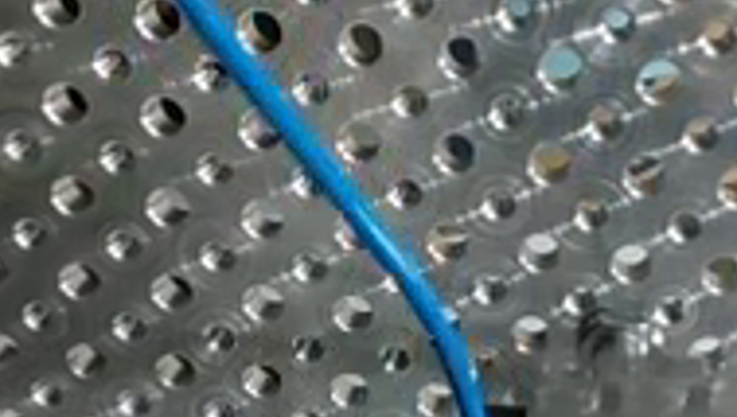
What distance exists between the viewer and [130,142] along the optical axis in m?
0.261

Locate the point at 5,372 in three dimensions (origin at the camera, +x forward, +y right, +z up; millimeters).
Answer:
(287, -83, -39)

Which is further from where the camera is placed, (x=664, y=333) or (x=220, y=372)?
(x=220, y=372)

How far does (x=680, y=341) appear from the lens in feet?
0.836

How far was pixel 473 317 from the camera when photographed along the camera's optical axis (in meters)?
0.261

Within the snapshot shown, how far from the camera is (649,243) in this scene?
0.248 meters

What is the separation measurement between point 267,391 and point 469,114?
0.084 m

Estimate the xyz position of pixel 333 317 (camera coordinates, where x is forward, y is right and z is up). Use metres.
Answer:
(0.268, -0.008, -0.025)

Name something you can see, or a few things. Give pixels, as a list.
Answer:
- blue cable (286, 111)

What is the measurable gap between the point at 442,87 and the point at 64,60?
77 millimetres

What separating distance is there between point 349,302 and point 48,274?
0.066 m

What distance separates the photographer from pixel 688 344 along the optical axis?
255 mm

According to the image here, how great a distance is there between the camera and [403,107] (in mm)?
249

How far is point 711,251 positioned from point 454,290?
0.057 metres

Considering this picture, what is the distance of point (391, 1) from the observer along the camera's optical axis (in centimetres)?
24.0

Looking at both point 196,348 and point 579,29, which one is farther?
point 196,348

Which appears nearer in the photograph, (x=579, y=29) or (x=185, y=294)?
(x=579, y=29)

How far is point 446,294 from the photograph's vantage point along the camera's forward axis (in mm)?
261
